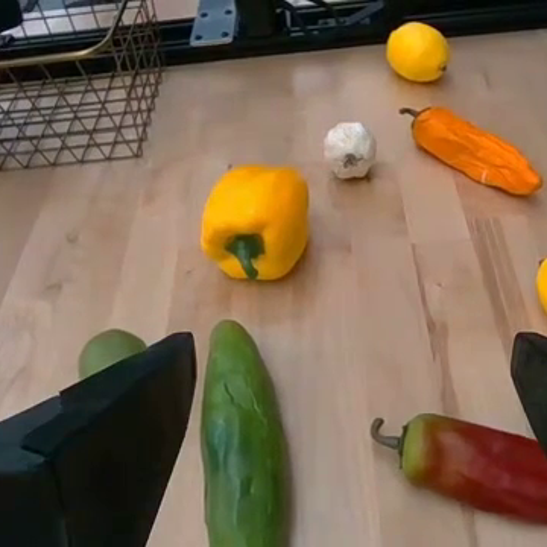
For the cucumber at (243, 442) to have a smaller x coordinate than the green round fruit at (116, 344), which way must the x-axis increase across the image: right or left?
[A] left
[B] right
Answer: A
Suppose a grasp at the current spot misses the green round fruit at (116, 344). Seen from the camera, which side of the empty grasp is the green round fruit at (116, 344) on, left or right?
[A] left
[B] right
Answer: A
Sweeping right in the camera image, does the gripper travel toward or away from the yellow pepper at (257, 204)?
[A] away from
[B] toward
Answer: A
